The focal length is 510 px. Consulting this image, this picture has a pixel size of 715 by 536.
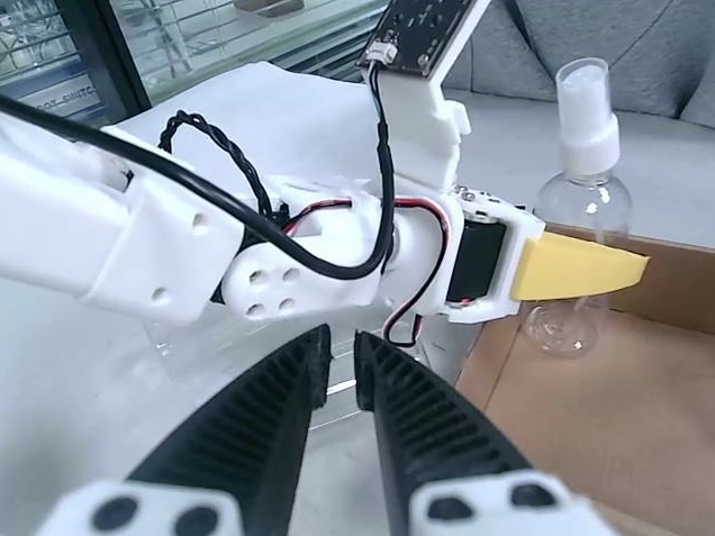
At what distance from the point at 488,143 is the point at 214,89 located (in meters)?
0.392

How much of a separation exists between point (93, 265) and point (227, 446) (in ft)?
0.209

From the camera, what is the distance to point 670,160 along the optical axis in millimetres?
378

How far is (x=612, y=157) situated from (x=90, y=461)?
0.280 meters

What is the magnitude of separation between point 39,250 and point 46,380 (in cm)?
22.9

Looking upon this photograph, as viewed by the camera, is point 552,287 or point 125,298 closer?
point 125,298

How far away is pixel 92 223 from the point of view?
0.397 feet

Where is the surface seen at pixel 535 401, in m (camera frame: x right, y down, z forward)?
(0.087, 0.066, 0.248)

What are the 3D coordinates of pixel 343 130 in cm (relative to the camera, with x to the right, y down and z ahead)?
(-1.4, -14.0, 51.9)

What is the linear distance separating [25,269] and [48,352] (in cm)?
24.2

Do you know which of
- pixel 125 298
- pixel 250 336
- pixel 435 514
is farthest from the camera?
pixel 250 336

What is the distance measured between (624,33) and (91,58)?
572mm

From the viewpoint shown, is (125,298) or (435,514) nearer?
(435,514)

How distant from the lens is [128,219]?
0.125 m

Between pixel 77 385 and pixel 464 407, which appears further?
pixel 77 385

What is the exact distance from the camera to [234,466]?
0.277ft

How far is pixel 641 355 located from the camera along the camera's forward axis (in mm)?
261

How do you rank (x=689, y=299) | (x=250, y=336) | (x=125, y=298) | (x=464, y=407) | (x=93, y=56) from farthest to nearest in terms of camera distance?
1. (x=93, y=56)
2. (x=250, y=336)
3. (x=689, y=299)
4. (x=125, y=298)
5. (x=464, y=407)

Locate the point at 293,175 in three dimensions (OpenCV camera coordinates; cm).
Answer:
(-5.8, -8.4, 46.2)

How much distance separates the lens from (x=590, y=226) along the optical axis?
0.708ft

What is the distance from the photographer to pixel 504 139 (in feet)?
1.454

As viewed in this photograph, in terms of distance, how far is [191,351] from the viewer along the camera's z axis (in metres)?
0.308

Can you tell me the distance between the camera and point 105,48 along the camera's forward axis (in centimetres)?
61.0
